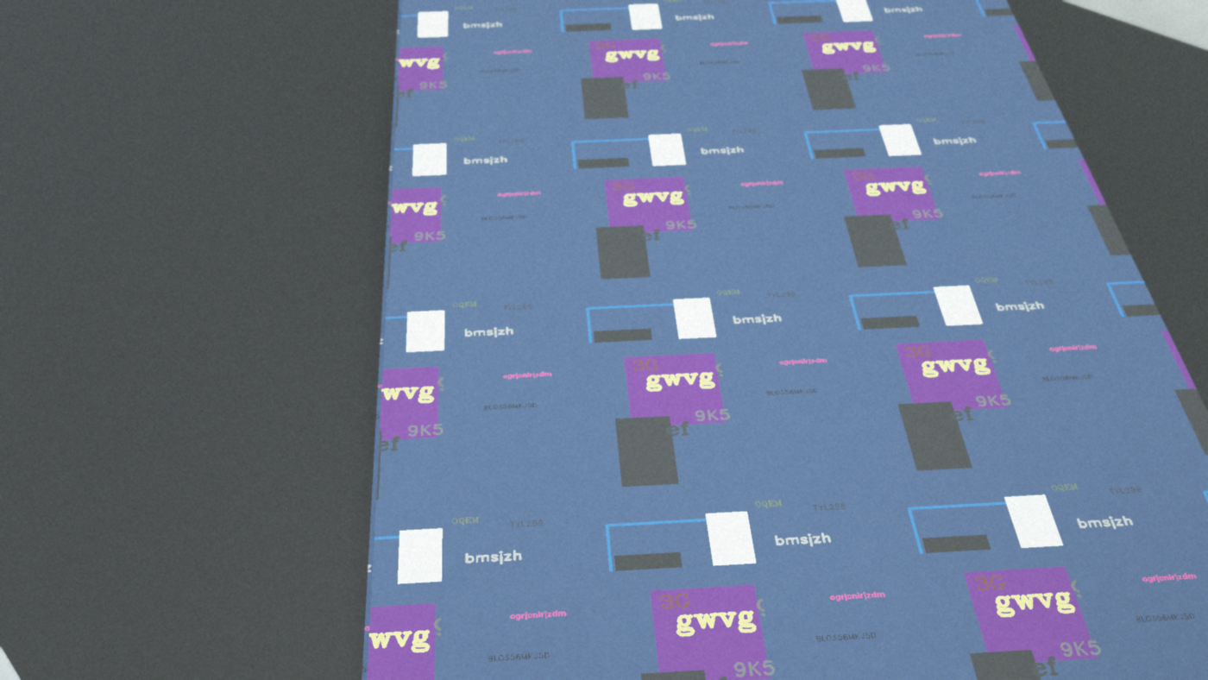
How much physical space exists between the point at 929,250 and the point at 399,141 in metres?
0.12

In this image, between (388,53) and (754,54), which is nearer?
(754,54)

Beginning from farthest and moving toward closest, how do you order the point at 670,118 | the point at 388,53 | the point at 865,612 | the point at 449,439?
the point at 388,53, the point at 670,118, the point at 449,439, the point at 865,612

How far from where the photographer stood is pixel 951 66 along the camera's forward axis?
1.142 ft

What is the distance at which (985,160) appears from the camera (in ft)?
1.06

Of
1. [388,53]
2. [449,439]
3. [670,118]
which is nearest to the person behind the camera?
[449,439]

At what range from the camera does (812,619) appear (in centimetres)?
23.7

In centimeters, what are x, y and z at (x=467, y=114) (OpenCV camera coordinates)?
(-3.3, -5.5, 33.4)

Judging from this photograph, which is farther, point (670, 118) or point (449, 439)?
point (670, 118)

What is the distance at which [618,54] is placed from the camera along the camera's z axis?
1.152ft

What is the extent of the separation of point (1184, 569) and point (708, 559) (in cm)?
8.4

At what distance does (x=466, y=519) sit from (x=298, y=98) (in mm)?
168

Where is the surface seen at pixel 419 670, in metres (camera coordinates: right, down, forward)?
(-0.031, 0.055, 0.230)

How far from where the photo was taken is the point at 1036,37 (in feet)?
1.30

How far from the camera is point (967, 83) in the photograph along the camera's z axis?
1.127ft

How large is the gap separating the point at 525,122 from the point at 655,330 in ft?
0.25

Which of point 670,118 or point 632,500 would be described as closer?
point 632,500

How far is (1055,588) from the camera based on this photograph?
242 mm

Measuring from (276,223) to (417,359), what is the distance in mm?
82

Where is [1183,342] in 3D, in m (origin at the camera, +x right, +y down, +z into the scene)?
(0.131, 0.000, 0.313)

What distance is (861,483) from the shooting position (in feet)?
0.84

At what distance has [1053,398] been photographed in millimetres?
272

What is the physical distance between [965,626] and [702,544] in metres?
0.05
